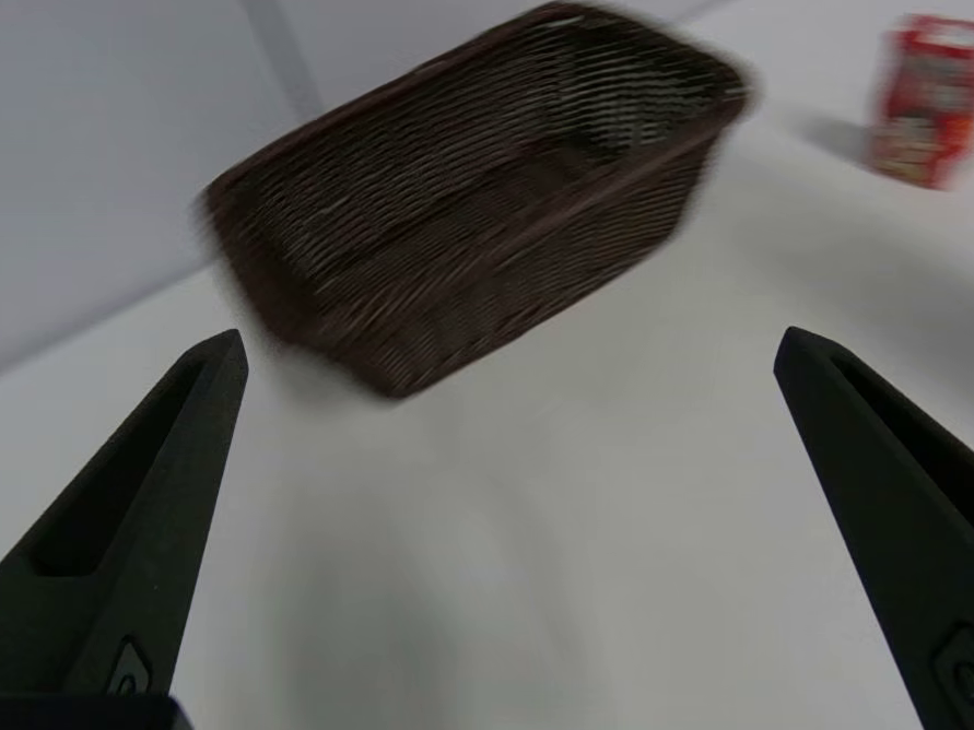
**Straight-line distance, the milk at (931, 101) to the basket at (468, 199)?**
about 294 mm

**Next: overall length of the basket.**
about 288 mm

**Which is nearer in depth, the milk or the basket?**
the milk

